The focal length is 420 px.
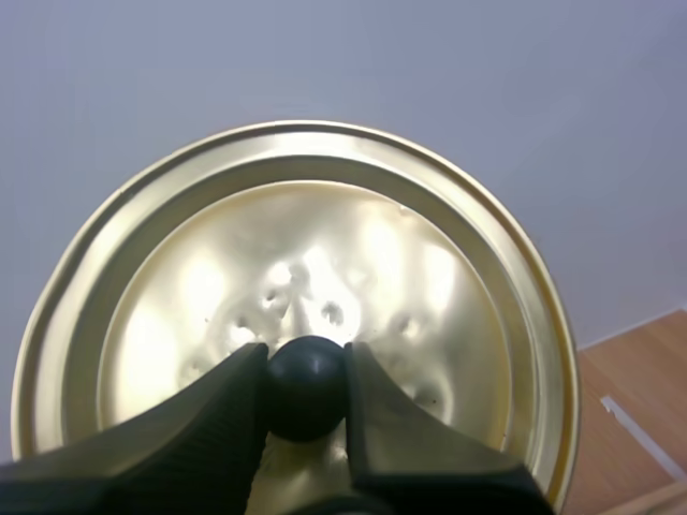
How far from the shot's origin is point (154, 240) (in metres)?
0.148

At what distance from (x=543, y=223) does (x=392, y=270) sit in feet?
0.796

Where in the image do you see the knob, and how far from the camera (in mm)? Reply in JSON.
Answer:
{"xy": [305, 392], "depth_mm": 118}

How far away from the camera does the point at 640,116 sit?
308mm

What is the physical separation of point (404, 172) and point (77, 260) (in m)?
0.114

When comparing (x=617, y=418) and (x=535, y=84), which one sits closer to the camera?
(x=535, y=84)

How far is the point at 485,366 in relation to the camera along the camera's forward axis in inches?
5.78

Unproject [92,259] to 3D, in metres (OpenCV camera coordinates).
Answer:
(-0.087, 0.001, 0.139)

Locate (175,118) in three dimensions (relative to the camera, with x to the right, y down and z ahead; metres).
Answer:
(-0.091, -0.071, 0.214)

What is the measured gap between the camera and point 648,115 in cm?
31.0

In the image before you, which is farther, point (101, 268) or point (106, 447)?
point (101, 268)

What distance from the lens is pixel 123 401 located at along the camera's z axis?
0.141 metres

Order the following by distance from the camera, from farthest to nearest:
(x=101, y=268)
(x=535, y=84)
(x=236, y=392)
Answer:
(x=535, y=84), (x=101, y=268), (x=236, y=392)

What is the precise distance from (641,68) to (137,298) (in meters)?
0.340

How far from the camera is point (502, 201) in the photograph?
315 mm

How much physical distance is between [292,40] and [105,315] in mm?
157

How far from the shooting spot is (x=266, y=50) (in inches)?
8.26

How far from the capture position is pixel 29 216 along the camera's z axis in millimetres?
219

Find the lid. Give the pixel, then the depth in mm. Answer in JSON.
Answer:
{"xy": [322, 246], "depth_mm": 151}
